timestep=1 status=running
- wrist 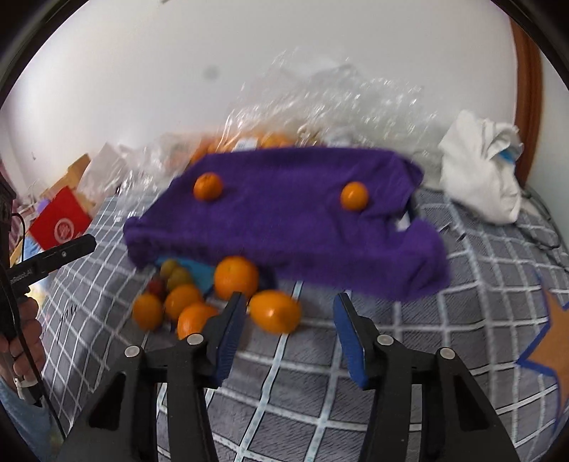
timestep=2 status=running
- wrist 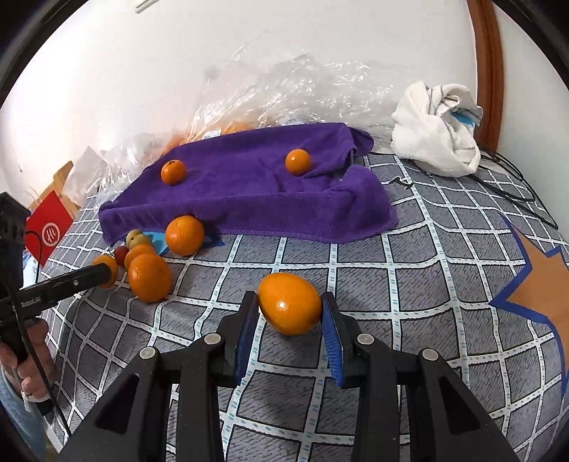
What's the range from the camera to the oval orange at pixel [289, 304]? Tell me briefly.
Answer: 4.0 in, roughly.
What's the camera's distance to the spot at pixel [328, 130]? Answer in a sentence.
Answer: The camera is 11.5 in from the spot at pixel [328, 130].
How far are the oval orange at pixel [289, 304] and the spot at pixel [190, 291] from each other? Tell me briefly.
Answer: 4.0 in
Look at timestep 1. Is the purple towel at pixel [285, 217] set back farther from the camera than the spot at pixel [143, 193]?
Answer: no
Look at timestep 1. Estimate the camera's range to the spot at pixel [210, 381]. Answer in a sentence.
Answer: The spot at pixel [210, 381] sits about 2.4 in away.
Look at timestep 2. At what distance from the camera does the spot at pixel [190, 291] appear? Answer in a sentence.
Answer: The spot at pixel [190, 291] sits about 6.4 in away.
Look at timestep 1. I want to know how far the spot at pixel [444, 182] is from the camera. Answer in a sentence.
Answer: The camera is 9.0 in from the spot at pixel [444, 182].
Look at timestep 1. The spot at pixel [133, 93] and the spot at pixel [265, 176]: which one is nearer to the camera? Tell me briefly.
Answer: Going with the spot at pixel [265, 176].
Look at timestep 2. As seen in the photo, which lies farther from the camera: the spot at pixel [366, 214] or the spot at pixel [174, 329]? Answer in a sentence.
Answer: That's the spot at pixel [366, 214].
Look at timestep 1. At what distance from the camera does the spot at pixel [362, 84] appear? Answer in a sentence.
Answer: It's 12.7 in away.
